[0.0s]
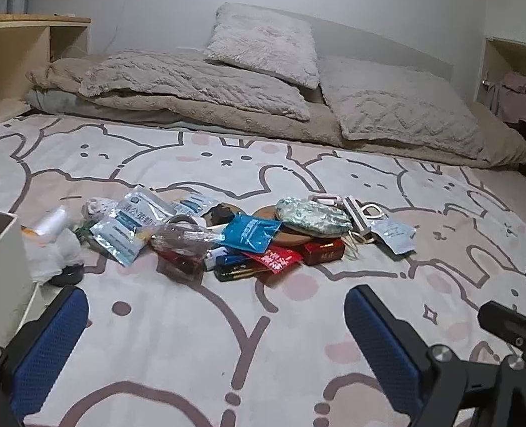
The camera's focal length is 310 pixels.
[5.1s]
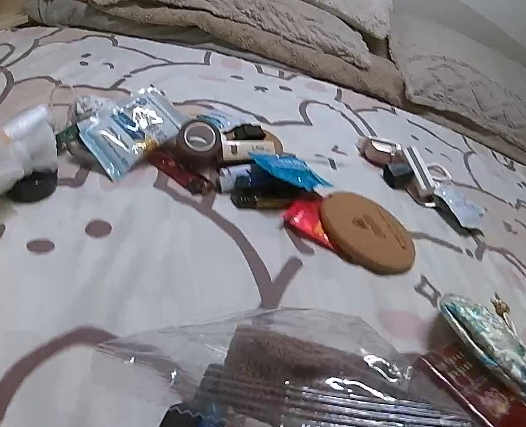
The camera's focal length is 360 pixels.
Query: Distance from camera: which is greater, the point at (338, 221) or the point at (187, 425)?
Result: The point at (338, 221)
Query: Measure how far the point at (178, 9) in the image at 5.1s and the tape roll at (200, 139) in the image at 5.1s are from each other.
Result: Approximately 54.5 centimeters
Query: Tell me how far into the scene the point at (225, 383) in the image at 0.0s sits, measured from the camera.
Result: Approximately 22.8 centimeters
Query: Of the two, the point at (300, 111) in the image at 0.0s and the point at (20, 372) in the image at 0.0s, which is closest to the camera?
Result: The point at (20, 372) in the image at 0.0s
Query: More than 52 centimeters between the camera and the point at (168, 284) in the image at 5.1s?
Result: No
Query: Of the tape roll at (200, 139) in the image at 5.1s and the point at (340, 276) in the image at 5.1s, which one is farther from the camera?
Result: The tape roll at (200, 139) in the image at 5.1s
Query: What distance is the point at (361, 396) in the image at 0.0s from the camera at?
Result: Approximately 23.1 centimeters
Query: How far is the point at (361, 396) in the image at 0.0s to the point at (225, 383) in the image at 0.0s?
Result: Approximately 12.4 centimeters
